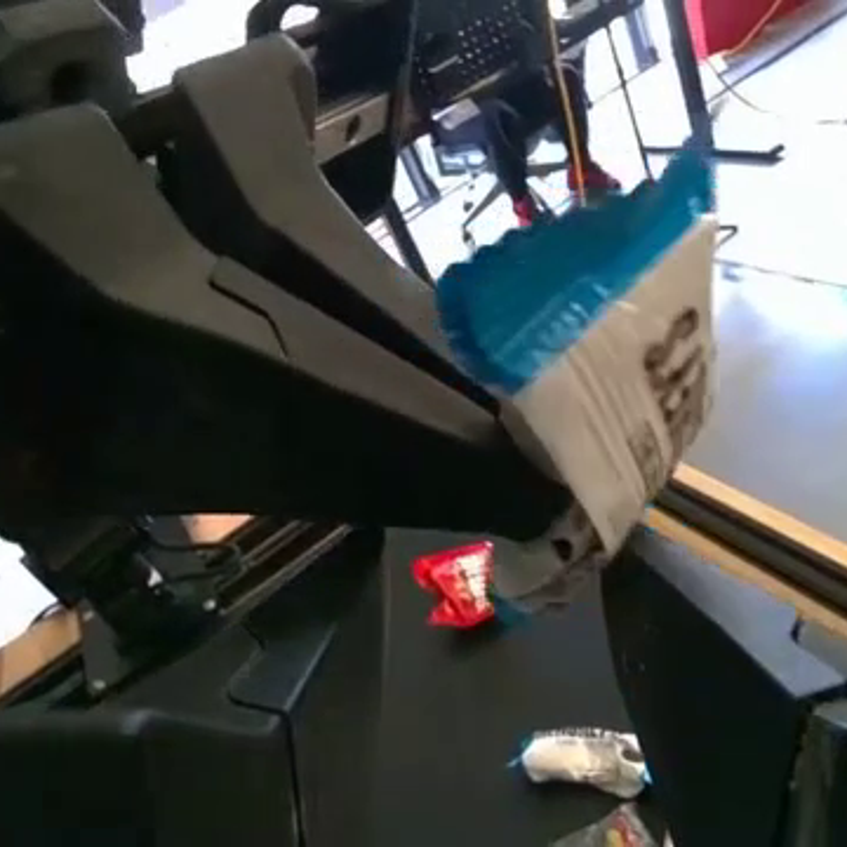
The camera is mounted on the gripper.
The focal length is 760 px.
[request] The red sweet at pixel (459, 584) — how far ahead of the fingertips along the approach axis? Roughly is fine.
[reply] Roughly 38 centimeters ahead of the tips.
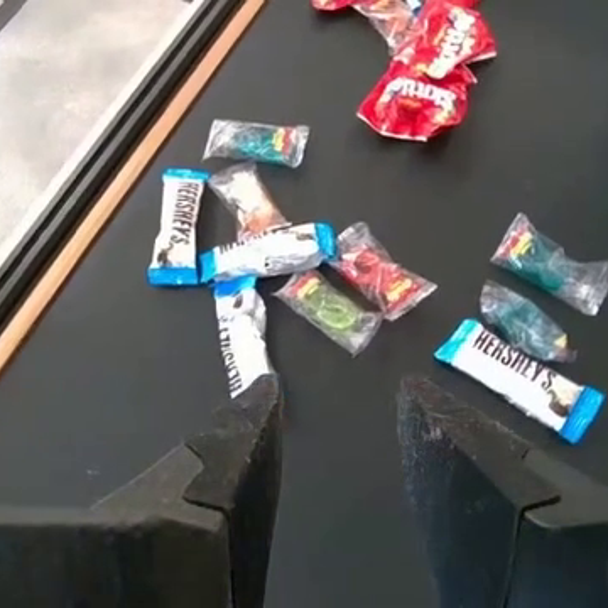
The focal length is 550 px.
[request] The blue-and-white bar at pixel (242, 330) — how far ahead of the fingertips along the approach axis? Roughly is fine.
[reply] Roughly 23 centimeters ahead of the tips.
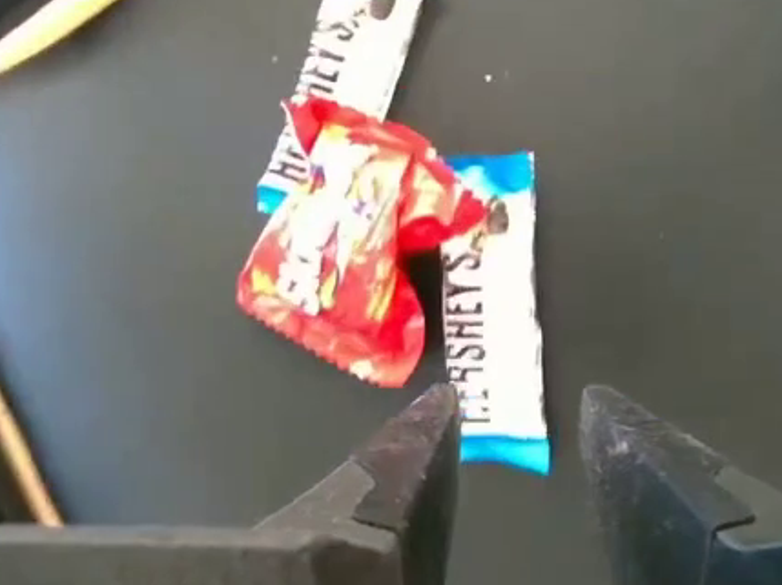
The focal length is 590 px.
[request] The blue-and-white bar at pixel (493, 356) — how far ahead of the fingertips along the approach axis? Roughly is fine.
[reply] Roughly 7 centimeters ahead of the tips.
